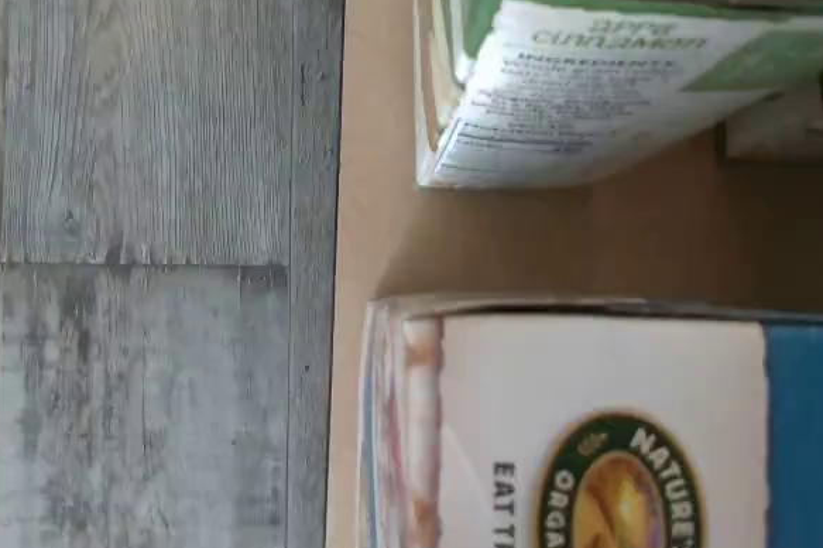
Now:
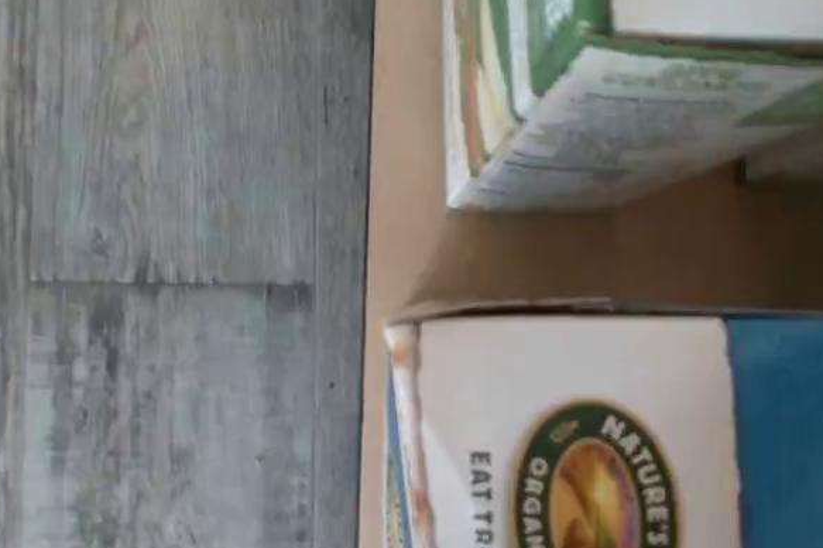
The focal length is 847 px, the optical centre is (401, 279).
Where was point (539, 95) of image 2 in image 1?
[472, 57]
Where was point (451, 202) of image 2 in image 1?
[420, 180]
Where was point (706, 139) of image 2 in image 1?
[658, 106]
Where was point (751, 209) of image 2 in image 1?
[730, 189]
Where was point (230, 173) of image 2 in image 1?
[205, 152]
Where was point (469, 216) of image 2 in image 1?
[440, 195]
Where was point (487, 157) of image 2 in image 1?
[441, 129]
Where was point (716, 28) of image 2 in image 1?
out of view
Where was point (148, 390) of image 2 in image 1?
[121, 373]
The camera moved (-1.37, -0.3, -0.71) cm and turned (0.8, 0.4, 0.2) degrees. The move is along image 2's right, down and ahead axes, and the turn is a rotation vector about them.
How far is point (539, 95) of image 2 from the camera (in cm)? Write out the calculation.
Match in image 1: (472, 57)
Lens distortion: small
Without the rotation = (472, 57) rotated by (-0.8, -0.4, -0.2) degrees = (465, 69)
Parallax in x = 465 − 539 = -74 px
Pixels from centre = 465 − 401 = 64 px
Depth = (focal length × move right − pixels from centre × move ahead) ÷ parallax = (847 × (-1.37) − 64 × (-0.71)) ÷ (-74) = (-1160.39 − (-45.44)) ÷ (-74) = -1114.95 ÷ (-74) = 15.1 cm
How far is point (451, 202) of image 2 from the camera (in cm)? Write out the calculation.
Match in image 1: (420, 180)
Lens distortion: small
Without the rotation = (420, 180) rotated by (-0.8, -0.4, -0.2) degrees = (414, 192)
Parallax in x = 414 − 451 = -37 px
Pixels from centre = 414 − 401 = 13 px
Depth = (focal length × move right − pixels from centre × move ahead) ÷ parallax = (847 × (-1.37) − 13 × (-0.71)) ÷ (-37) = (-1160.39 − (-9.23)) ÷ (-37) = -1151.16 ÷ (-37) = 31.1 cm
